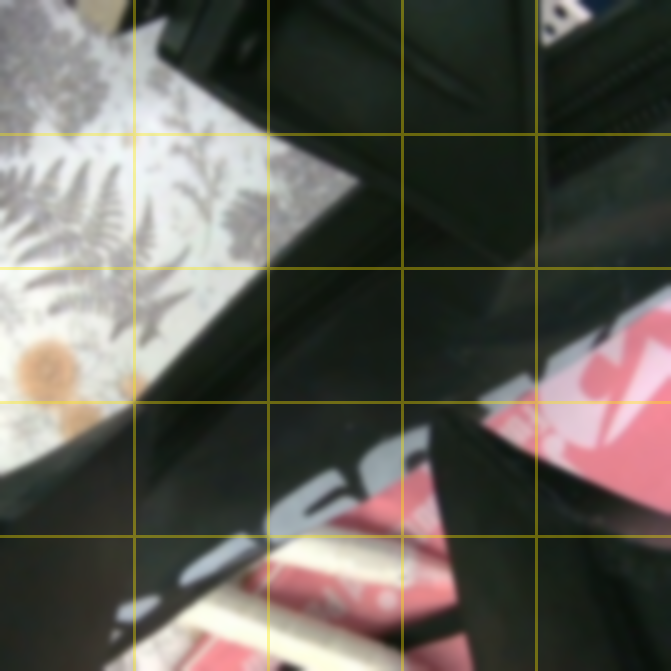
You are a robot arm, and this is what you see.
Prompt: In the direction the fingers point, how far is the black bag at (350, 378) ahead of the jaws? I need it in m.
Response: The black bag at (350, 378) lies ahead of the gripper tips, along the gripper axis, by 0.017 meters.

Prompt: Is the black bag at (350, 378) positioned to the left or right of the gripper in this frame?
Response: For alignment with the black bag at (350, 378), the direction of travel is right.

